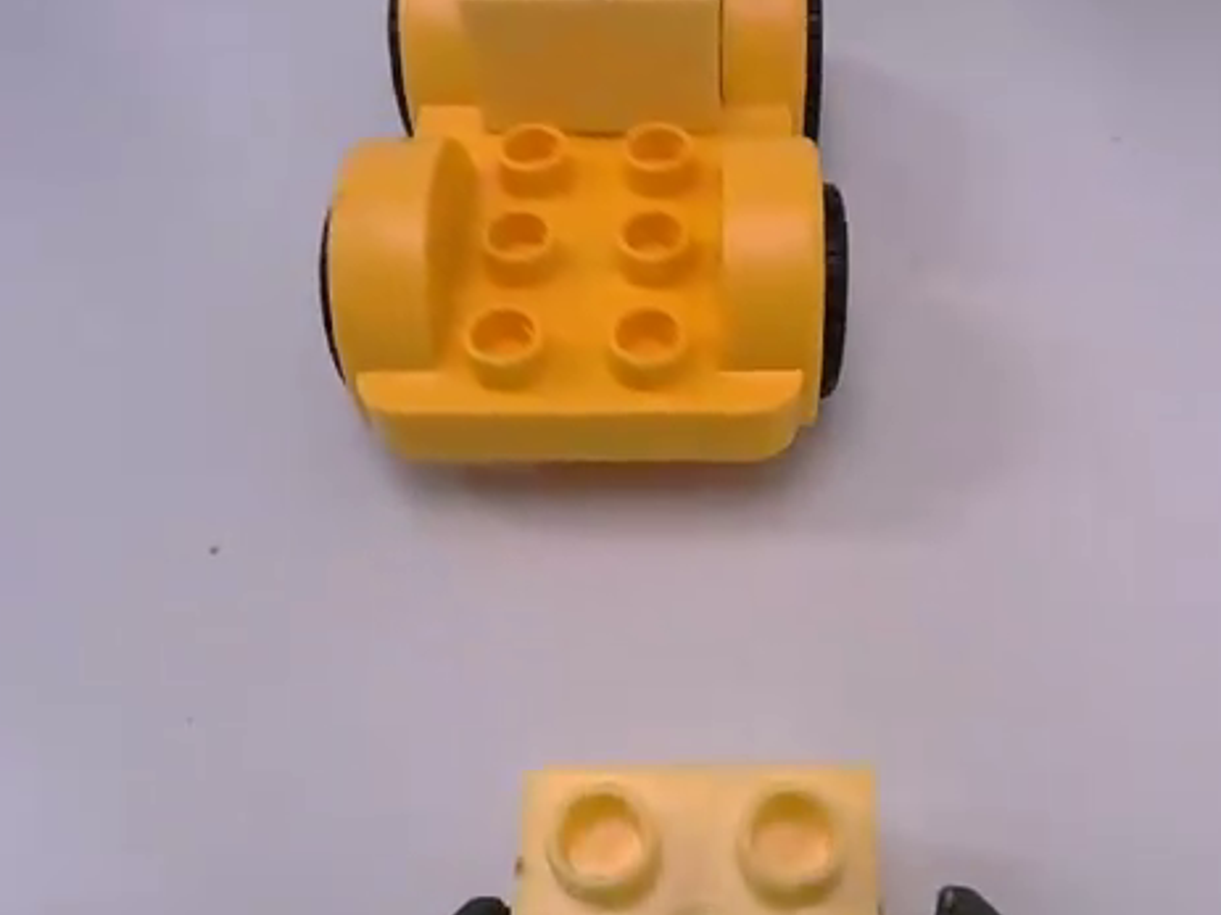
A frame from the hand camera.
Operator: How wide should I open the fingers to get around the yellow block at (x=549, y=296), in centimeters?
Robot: 5.4
